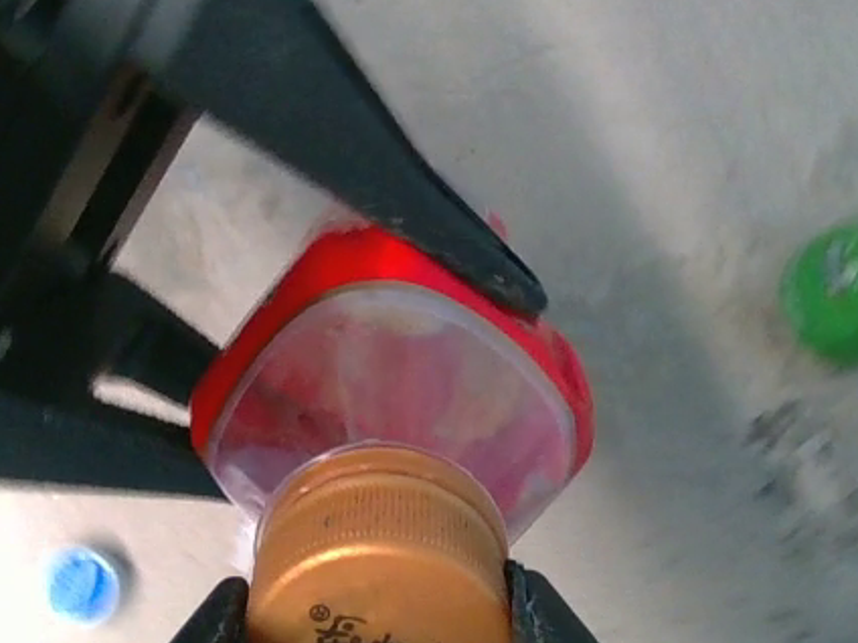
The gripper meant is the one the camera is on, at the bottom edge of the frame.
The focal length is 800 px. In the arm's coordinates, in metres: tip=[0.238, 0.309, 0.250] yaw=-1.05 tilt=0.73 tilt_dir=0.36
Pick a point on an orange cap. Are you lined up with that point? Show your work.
Orange cap: at (383, 617)
Where the gripper would land if it went straight down: (382, 615)
Gap right in the image ≈ -0.002 m
Gap up in the image ≈ 0.001 m
Image right, in the arm's axes = (cos(yaw), sin(yaw)) = (cos(-1.05), sin(-1.05)) = (0.498, -0.867)
Image up, in the arm's axes = (-sin(yaw), cos(yaw)) = (0.867, 0.498)
Move = gap right × image right + gap up × image up = -0.002 × (0.498, -0.867) + 0.001 × (0.867, 0.498) = (0.000, 0.002) m
Goal = tip + move = (0.238, 0.309) + (0.000, 0.002) = (0.238, 0.311) m
Length of the move = √(0.000² + 0.002²) = 0.002 m
Lined up (within 0.02 m)? 0.002 < 0.02, so yes
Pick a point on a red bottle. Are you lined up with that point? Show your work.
Red bottle: at (411, 375)
Where the gripper would land if it went straight down: (382, 615)
Gap right in the image ≈ 0.007 m
Gap up in the image ≈ 0.033 m
Image right, in the arm's axes = (cos(yaw), sin(yaw)) = (cos(-1.05), sin(-1.05)) = (0.498, -0.867)
Image up, in the arm's axes = (-sin(yaw), cos(yaw)) = (0.867, 0.498)
Move = gap right × image right + gap up × image up = 0.007 × (0.498, -0.867) + 0.033 × (0.867, 0.498) = (0.032, 0.010) m
Goal = tip + move = (0.238, 0.309) + (0.032, 0.010) = (0.270, 0.319) m
Length of the move = √(0.032² + 0.010²) = 0.034 m
Lined up (within 0.02 m)? 0.034 ≥ 0.02, so no
